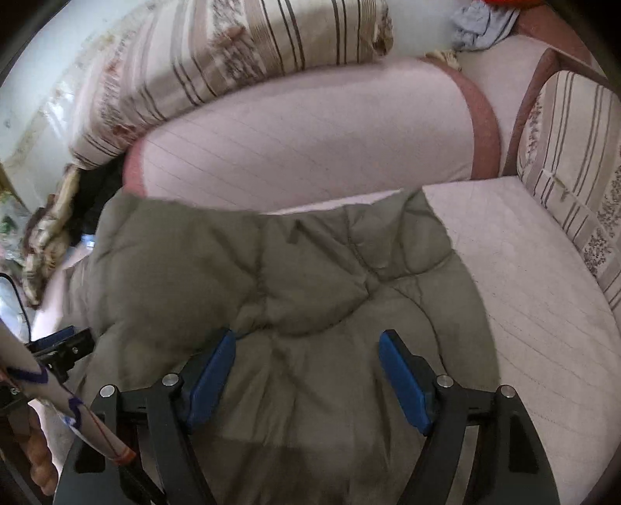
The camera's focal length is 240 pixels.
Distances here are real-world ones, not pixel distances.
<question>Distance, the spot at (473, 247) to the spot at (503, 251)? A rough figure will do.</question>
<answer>About 5 cm</answer>
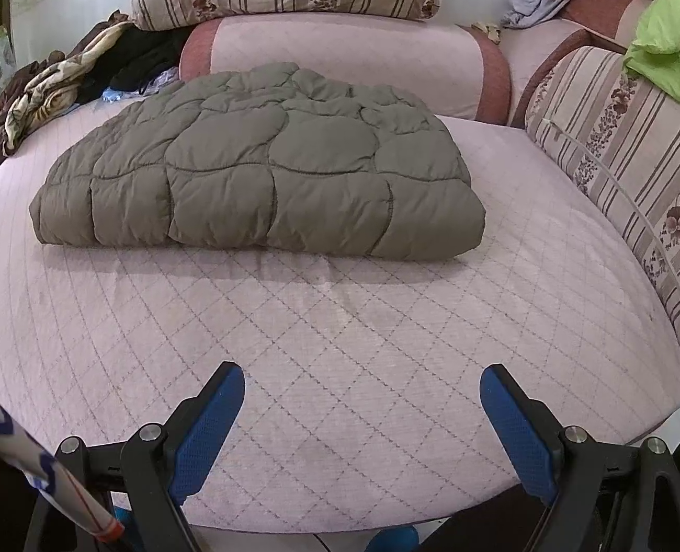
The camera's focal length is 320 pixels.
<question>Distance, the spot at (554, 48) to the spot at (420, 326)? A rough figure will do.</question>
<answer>About 75 cm</answer>
